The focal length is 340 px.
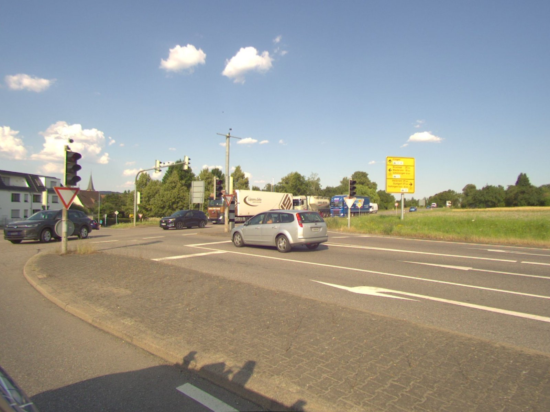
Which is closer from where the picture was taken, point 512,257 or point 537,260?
point 537,260

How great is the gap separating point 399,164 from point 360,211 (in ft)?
145

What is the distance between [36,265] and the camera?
8795 millimetres

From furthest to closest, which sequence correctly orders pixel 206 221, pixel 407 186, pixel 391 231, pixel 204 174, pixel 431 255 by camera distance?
pixel 204 174 → pixel 206 221 → pixel 407 186 → pixel 391 231 → pixel 431 255

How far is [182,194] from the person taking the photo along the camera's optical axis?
61129mm

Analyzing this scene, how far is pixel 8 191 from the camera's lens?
2409 inches

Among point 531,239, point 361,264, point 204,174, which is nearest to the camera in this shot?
point 361,264

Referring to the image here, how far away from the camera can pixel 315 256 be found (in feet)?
36.4

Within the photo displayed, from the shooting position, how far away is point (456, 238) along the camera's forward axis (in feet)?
51.4

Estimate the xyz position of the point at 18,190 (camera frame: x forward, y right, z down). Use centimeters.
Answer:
(6342, -4801, -288)

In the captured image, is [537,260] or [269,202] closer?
[537,260]

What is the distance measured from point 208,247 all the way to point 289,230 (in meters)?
4.53

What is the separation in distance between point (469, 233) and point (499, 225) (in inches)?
139

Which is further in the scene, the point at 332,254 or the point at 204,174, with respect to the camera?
the point at 204,174

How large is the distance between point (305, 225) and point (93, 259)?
21.8ft

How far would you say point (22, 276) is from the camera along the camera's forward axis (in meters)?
7.69

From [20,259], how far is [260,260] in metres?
7.69

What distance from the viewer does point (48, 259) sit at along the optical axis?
1005 cm

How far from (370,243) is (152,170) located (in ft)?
77.2

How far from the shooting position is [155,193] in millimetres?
63669

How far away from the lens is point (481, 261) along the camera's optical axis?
977cm

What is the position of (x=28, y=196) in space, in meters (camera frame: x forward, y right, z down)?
(65.81, -47.89, -1.75)

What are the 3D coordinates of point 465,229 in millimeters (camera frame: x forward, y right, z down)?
(17495, 9646, 1151)
